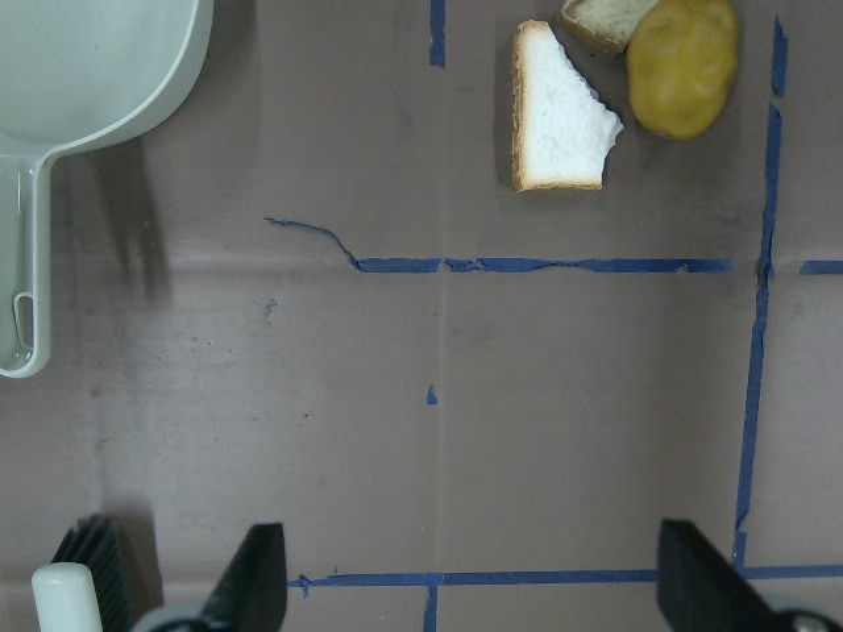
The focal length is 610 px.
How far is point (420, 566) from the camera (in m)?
0.466
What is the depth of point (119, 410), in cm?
44.0
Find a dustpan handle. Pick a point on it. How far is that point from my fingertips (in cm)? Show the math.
Where the fingertips would meet: at (469, 536), depth ≈ 16.0 cm
Dustpan handle: at (24, 177), depth ≈ 35.3 cm
Ahead = object depth − fingertip depth = 35.3 − 16.0 = 19.3 cm
Right of the fingertips ≈ -24.4 cm
Down from the fingertips ≈ -13.8 cm
Distance = √(ahead² + right² + down²) = √(19.3² + (-24.4)² + (-13.8)²) = 34.0 cm
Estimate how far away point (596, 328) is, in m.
0.443
